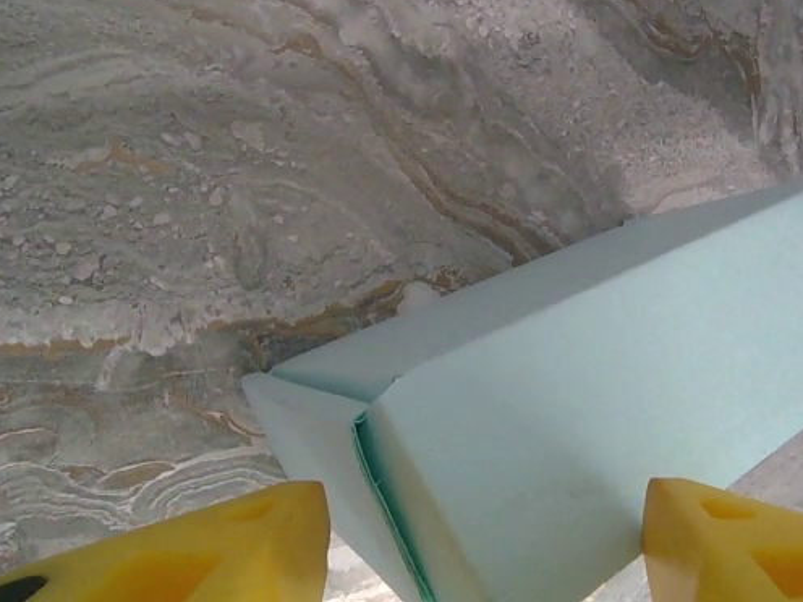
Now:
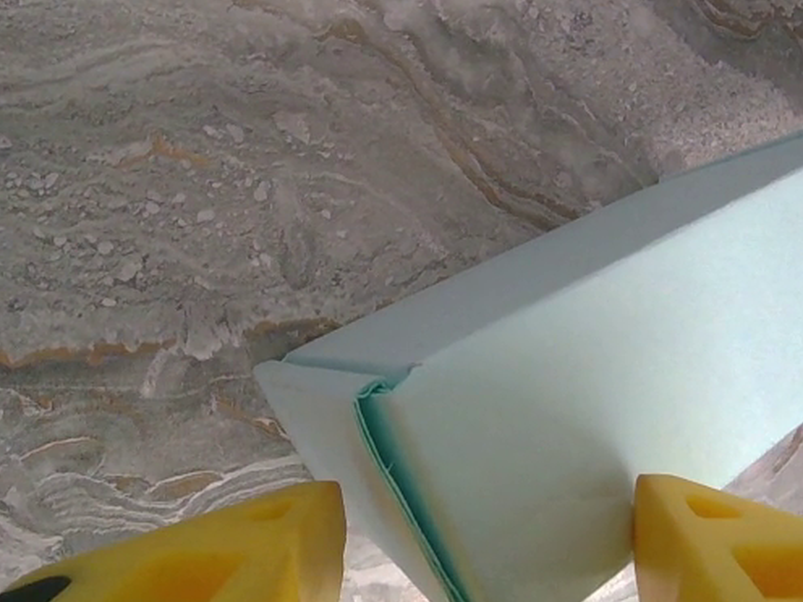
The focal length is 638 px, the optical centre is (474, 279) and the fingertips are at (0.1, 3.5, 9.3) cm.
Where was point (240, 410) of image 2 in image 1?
[192, 403]
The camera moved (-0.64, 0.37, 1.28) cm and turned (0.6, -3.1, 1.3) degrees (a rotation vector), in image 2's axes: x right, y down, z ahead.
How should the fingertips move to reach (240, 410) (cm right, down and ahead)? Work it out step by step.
Same point in image 1: (192, 403)
Lens distortion: small
Without the rotation = (192, 403) rotated by (-0.6, 3.1, -1.3) degrees = (235, 413)
Parallax in x = 235 − 240 = -5 px, too small to triangulate
Estimated depth ≈ 16.6 cm
Right of the camera = (x − centre x) × depth ÷ focal length = (240 − 474) × 16.6 ÷ 638 = -6.1 cm
Down from the camera = (y − centre y) × depth ÷ focal length = (410 − 279) × 16.6 ÷ 638 = 3.4 cm
Offset = (right, down, depth) − fingertips = (-6.1, 3.4, 16.6) − (0.1, 3.5, 9.3) = (-6.2, -0.1, 7.3) cm
If I closed now, would that point be between the fingertips? no
